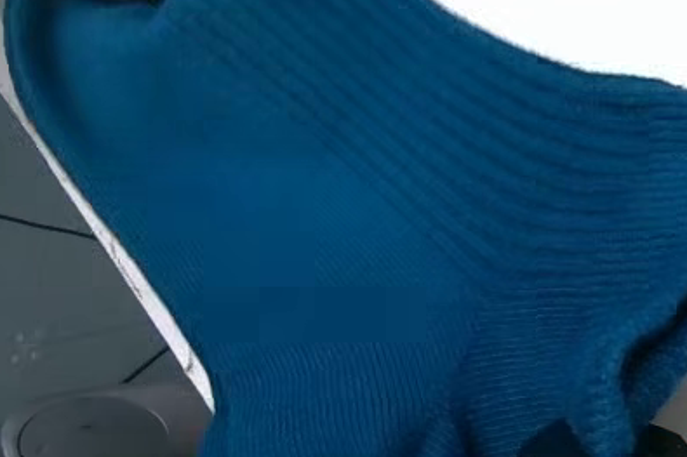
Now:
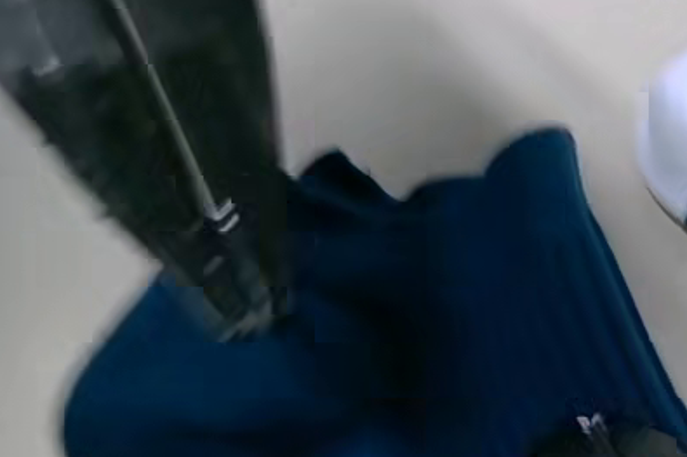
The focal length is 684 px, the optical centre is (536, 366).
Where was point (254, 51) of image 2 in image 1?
out of view
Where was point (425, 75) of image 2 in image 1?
out of view
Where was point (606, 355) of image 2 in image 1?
moved
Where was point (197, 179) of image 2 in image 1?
out of view
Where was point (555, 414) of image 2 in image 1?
moved
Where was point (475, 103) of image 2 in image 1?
out of view
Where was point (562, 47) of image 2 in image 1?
out of view
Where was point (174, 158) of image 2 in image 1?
out of view
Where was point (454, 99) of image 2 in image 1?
out of view
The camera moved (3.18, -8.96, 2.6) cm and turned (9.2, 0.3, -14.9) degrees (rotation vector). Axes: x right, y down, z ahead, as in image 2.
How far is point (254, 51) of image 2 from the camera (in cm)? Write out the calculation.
In image 1: out of view, so can't triangulate
Depth ≈ 7.8 cm
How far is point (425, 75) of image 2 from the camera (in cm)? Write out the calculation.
In image 1: out of view, so can't triangulate
Depth ≈ 20.4 cm
